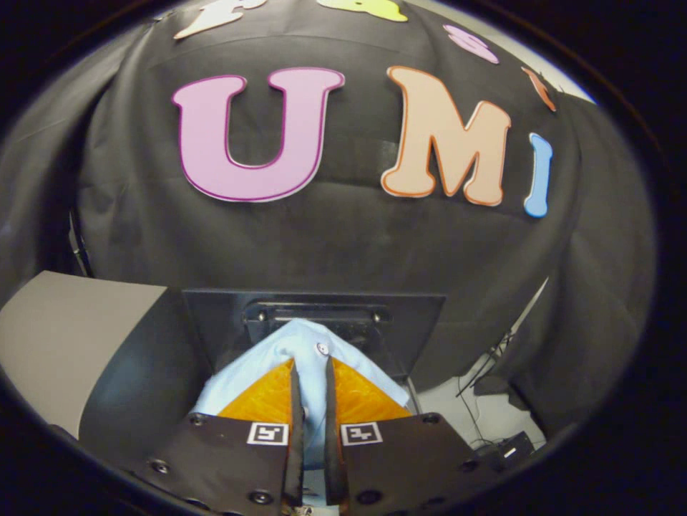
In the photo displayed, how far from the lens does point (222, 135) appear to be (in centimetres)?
31.0

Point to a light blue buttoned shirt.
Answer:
[303,343]

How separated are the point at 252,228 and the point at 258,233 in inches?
0.66

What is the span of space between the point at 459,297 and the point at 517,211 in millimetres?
310

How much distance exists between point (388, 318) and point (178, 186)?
459 mm

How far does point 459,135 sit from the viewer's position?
13.39 inches

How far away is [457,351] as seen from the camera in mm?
718

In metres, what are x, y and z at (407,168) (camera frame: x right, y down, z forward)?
(0.110, -0.171, 0.358)

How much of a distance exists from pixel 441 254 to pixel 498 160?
28.6 centimetres

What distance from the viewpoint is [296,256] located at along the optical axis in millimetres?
452

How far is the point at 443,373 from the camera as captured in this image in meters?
0.808

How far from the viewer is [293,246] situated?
44.2 centimetres

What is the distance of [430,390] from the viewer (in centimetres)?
107.9

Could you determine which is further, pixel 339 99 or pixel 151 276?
pixel 151 276

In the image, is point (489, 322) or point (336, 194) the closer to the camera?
point (336, 194)

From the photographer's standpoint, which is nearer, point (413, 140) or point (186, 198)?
point (413, 140)

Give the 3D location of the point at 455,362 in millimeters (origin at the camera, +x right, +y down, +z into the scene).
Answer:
(460, 467, 771)

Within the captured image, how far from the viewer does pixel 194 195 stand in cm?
36.9
